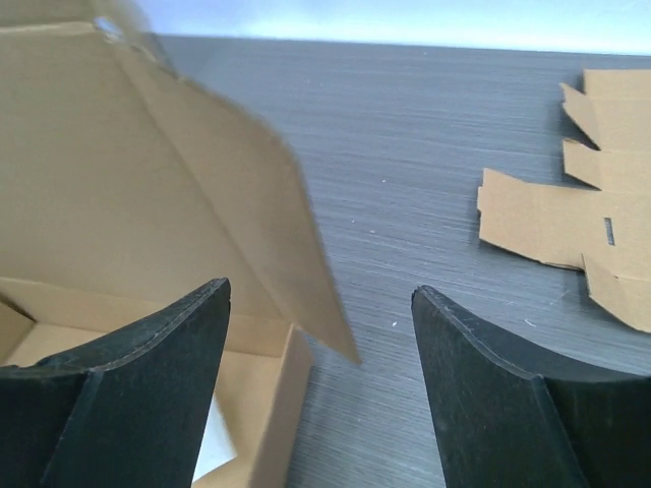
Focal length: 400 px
Input: I'm aiming for the brown paper box blank at (591, 229): left or right from here?
[A] left [B] right
Output: B
Input: Still short of the brown paper box blank at (591, 229) after the jaws advance 30 centimeters straight ahead?
[A] No [B] Yes
Output: A
